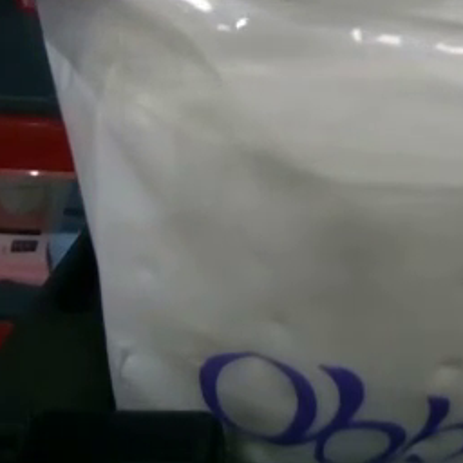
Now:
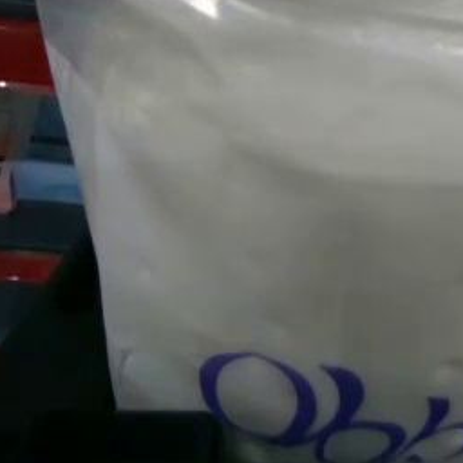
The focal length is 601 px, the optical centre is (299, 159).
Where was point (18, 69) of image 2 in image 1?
[50, 159]
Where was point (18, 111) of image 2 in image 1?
[53, 186]
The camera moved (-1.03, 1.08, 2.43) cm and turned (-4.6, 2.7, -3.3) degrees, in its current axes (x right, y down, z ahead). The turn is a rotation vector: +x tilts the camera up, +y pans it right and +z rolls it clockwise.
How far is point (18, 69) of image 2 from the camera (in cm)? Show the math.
Same point in image 1: (50, 159)
Lens distortion: small
Without the rotation = (50, 159) rotated by (4.6, -2.7, 3.3) degrees = (17, 95)
Disparity in y = 95 - 69 = 26 px
Pixels from centre = 95 - 159 = -64 px
Depth = (focal length · move down - pixels from centre · move ahead) / disparity = (601 · 1.08 - (-64) · 2.43) / 26 = (649.08 - (-155.52)) / 26 = 804.6 / 26 = 30.9 cm
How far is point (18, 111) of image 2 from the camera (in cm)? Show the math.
Same point in image 1: (53, 186)
Lens distortion: small
Without the rotation = (53, 186) rotated by (4.6, -2.7, 3.3) degrees = (19, 122)
Disparity in y = 122 - 111 = 11 px
Pixels from centre = 122 - 159 = -37 px
Depth = (focal length · move down - pixels from centre · move ahead) / disparity = (601 · 1.08 - (-37) · 2.43) / 11 = (649.08 - (-89.91)) / 11 = 738.99 / 11 = 67.2 cm
